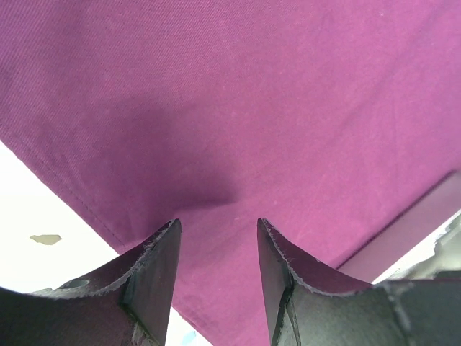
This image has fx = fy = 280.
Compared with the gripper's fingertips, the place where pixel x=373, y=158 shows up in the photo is higher.
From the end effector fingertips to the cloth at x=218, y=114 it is 2.2 inches.
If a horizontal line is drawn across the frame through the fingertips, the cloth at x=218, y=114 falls above it.
